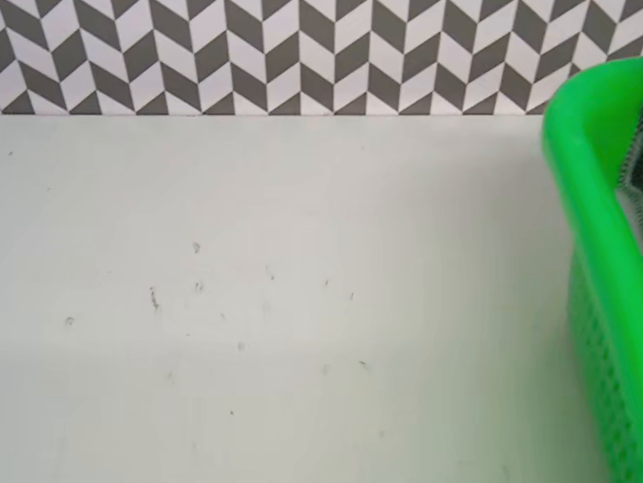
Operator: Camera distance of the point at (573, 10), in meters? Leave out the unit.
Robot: 0.451
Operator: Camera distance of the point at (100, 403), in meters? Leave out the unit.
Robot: 0.247
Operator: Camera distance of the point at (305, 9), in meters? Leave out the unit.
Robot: 0.432
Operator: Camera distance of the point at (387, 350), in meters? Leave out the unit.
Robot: 0.273
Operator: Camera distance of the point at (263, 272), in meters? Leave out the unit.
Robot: 0.309
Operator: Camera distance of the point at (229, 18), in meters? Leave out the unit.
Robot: 0.432
